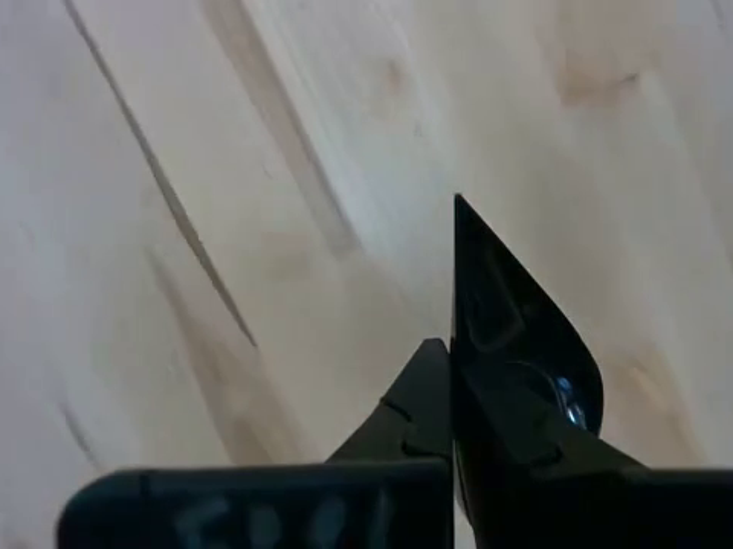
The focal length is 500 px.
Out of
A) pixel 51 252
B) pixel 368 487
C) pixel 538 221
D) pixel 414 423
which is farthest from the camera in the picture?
pixel 538 221

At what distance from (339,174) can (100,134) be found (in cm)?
7.0

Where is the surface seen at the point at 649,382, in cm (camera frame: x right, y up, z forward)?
(11.0, -4.2, 18.1)

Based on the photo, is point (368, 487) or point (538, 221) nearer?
point (368, 487)

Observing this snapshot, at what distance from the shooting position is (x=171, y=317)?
15.5 centimetres

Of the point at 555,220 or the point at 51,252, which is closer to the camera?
the point at 51,252

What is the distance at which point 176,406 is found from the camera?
156mm

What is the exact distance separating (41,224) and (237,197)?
2.14 inches

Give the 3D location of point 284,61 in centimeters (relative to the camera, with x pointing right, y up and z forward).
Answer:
(-2.5, 6.7, 15.8)

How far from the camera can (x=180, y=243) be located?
15.5 cm

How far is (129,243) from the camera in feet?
0.501

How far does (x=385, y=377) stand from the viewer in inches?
6.52

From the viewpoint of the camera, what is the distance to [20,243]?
149mm

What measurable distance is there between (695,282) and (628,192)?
47mm

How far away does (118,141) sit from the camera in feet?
0.497

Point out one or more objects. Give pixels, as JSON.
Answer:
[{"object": "dark glossy mini plate", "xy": [512, 330]}]

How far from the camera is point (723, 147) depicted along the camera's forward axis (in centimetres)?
18.3

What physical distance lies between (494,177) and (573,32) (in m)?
0.062
